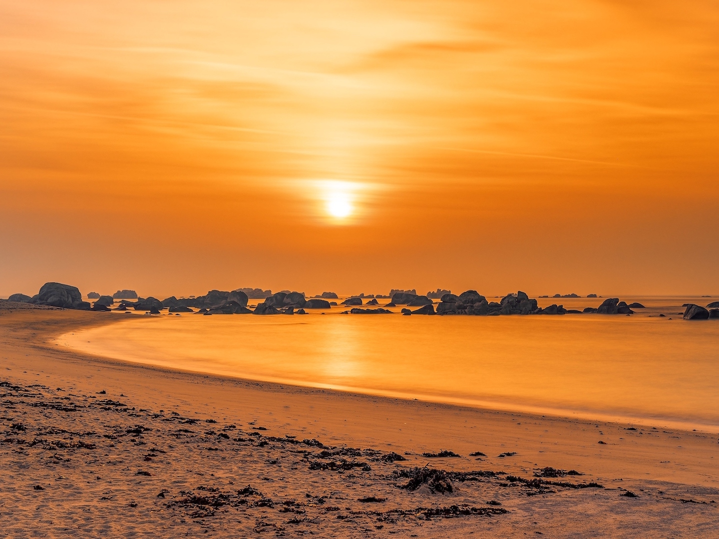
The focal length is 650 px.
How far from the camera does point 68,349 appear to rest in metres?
40.8

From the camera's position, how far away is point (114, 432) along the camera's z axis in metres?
14.8

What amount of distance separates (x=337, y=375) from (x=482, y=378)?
9028 mm

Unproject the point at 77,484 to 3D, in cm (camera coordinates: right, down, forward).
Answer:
(-476, 363, 1081)

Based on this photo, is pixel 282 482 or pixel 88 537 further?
pixel 282 482

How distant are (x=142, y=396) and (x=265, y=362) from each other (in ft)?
82.1

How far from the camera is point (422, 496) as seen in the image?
1146 cm

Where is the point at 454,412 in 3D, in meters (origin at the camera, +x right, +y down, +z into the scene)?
(3.35, 5.11, 23.25)

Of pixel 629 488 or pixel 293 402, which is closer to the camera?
pixel 629 488

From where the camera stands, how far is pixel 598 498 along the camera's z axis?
11.7 metres

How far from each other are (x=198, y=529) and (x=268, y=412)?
11249 mm

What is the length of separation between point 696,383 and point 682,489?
3276cm

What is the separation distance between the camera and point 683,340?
78129 millimetres

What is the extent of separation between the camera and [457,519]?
33.9 ft

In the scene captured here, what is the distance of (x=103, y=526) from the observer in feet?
29.5

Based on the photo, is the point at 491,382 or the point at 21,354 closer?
the point at 21,354

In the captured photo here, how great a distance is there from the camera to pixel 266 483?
11.8 m

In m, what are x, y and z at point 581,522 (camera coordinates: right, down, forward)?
(3.48, 3.98, 10.34)

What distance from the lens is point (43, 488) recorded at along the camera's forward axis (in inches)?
410

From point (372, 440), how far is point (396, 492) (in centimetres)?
499

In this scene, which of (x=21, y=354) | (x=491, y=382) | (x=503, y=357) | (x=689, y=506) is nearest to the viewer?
(x=689, y=506)

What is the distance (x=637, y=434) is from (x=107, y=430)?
1538 cm

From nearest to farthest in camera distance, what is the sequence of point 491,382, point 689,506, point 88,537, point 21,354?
point 88,537, point 689,506, point 21,354, point 491,382
